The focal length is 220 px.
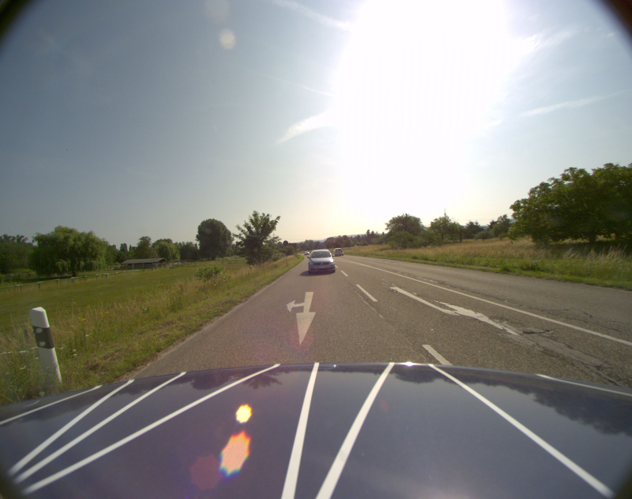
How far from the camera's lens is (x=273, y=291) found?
9.42 m

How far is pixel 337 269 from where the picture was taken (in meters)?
17.5

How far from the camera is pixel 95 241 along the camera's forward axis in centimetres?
6001

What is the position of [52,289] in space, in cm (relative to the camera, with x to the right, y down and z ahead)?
(-3863, 543, 3237)

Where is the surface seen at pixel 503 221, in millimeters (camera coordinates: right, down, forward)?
(48362, -7788, 57541)

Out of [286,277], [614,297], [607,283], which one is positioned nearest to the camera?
[614,297]

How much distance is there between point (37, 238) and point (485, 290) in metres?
89.9

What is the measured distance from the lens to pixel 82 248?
57604 mm

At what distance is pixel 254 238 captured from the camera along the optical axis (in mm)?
23422

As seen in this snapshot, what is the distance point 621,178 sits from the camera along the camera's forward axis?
16.6 metres

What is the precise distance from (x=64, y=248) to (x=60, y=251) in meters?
1.97

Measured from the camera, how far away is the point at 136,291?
86.1ft

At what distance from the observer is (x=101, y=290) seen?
28660mm

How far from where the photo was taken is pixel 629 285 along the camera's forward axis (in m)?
7.35

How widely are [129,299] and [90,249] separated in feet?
190

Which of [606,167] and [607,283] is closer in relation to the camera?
[607,283]

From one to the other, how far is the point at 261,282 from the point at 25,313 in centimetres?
2067

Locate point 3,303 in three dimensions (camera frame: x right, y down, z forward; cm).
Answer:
(-3367, 552, 2377)

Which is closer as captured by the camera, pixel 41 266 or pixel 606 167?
pixel 606 167

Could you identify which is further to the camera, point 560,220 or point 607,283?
point 560,220

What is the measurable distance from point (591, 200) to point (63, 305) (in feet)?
159

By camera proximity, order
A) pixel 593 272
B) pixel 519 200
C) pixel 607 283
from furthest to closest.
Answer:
pixel 519 200
pixel 593 272
pixel 607 283

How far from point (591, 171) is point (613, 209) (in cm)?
416
